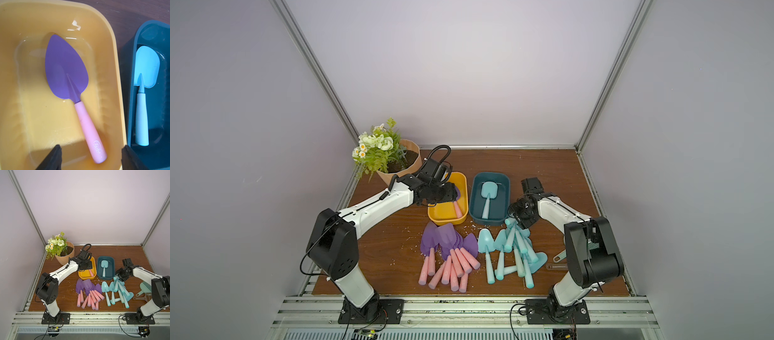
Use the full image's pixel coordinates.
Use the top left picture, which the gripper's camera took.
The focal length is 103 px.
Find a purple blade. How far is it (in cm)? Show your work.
Position in the image: (65, 67)
Opposite edges: (46, 75), (83, 62)
Apparent size = √((83 − 46)² + (75 − 62)²) = 39 px
Physical size ≈ 6.8 cm
Depth = focal length × physical size / apparent size = 103 × 6.8 / 39 = 18.0 cm
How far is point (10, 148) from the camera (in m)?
0.141
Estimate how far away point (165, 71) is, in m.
0.271
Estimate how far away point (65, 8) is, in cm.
14.0
